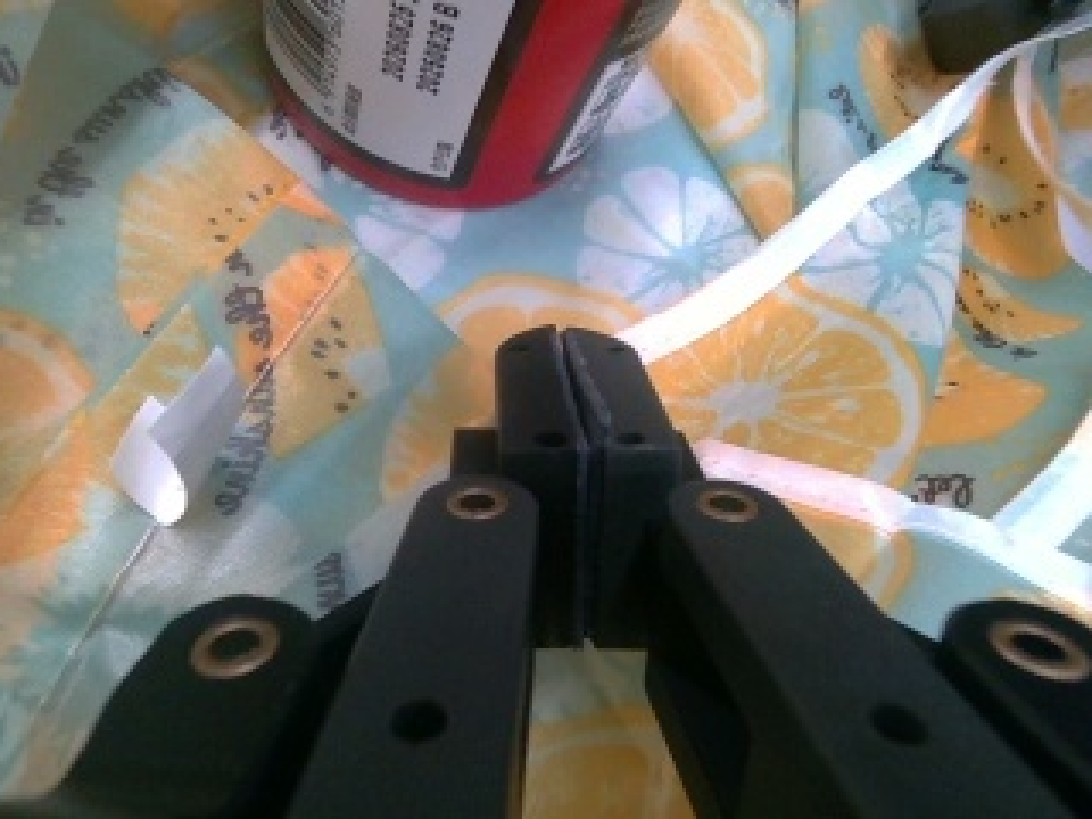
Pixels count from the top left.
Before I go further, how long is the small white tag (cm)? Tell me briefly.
Approximately 2.0 centimetres.
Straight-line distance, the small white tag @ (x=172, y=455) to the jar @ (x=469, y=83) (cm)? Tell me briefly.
approx 6.2 centimetres
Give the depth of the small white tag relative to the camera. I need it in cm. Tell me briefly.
8.2 centimetres.
